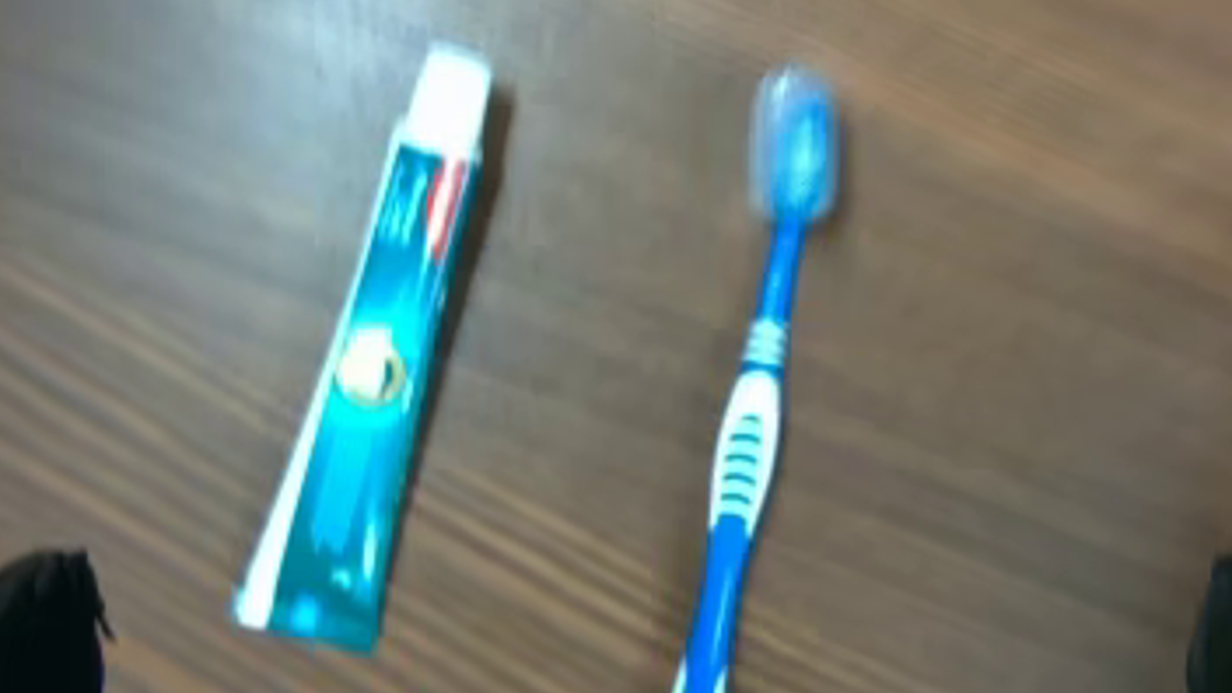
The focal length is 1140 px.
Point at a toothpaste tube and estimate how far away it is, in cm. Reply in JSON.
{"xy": [313, 589], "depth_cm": 26.9}
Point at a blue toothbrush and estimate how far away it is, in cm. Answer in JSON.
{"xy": [796, 113], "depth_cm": 26.7}
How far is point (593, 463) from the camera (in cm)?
27.8
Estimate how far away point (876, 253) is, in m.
0.28
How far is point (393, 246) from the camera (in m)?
0.26
